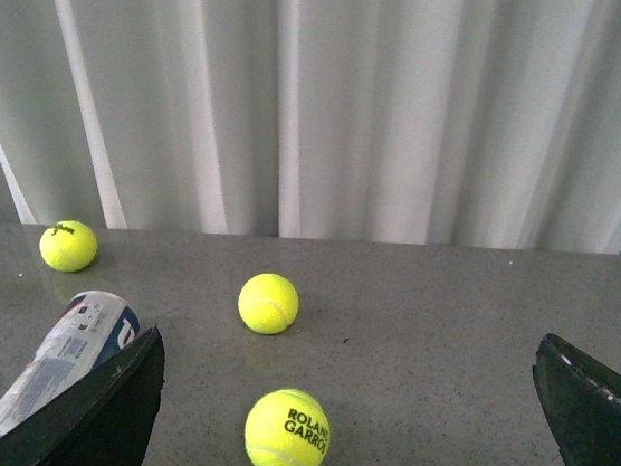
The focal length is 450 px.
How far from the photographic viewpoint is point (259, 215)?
719 mm

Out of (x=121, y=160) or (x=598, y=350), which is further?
(x=121, y=160)

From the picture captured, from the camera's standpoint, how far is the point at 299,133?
2.017 feet

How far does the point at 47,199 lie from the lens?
2.292 ft

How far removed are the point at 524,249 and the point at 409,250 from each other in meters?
0.190

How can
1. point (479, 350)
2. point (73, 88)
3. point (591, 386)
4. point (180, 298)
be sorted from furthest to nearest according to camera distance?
point (73, 88)
point (180, 298)
point (479, 350)
point (591, 386)

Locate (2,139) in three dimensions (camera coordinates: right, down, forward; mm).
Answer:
(-432, -132, 618)

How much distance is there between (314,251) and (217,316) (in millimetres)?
193

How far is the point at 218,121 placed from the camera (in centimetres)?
60.6

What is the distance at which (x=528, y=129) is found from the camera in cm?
60.8

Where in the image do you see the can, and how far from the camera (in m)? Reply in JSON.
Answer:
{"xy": [54, 367], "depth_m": 0.337}

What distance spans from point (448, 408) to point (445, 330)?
11.5 cm

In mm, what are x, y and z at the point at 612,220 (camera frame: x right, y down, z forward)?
(449, -18, 661)

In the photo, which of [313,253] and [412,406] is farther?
[313,253]

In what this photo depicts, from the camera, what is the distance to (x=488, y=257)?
0.666 metres

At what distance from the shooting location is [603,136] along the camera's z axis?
62.3cm

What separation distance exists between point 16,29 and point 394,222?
58.2 centimetres

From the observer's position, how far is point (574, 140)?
2.078 feet
